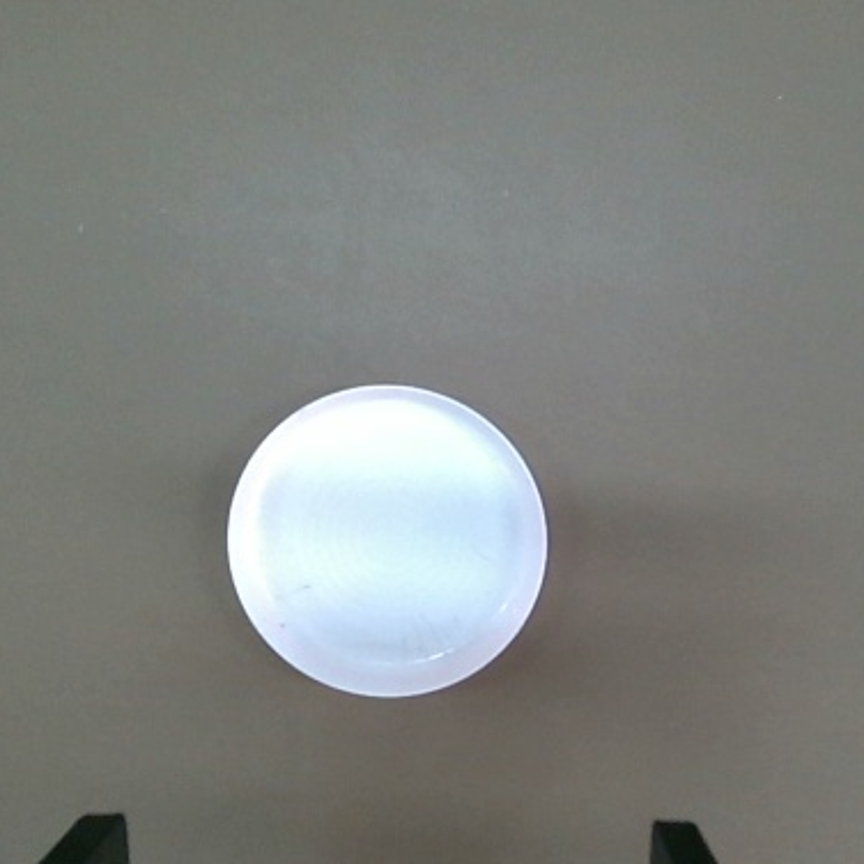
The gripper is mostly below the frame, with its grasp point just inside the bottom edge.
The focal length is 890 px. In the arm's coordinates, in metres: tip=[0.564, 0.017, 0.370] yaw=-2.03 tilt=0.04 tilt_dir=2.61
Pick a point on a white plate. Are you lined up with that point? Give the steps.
White plate: at (387, 538)
Spot straight below the gripper: (433, 521)
Offset right in the image ≈ -0.027 m
Offset up in the image ≈ -0.010 m
Image right, in the arm's axes = (cos(yaw), sin(yaw)) = (cos(-2.03), sin(-2.03)) = (-0.443, -0.896)
Image up, in the arm's axes = (-sin(yaw), cos(yaw)) = (0.896, -0.443)
Move = offset right × image right + offset up × image up = -0.027 × (-0.443, -0.896) + (-0.010) × (0.896, -0.443) = (0.003, 0.029) m
Goal = tip + move = (0.564, 0.017) + (0.003, 0.029) = (0.567, 0.046) m
Length of the move = √(0.003² + 0.029²) = 0.029 m
Lined up (within 0.02 m)? 0.029 ≥ 0.02, so no
